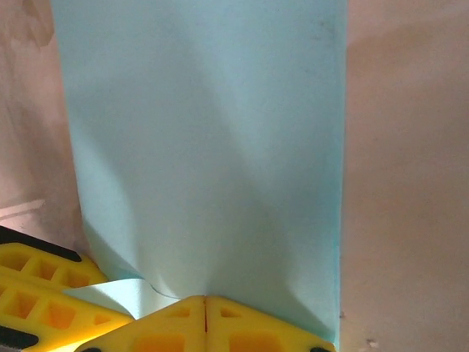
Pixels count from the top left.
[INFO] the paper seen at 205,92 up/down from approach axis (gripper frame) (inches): up by 2.3
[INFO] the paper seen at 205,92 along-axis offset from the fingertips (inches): 0.4
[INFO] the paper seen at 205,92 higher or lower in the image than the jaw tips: higher
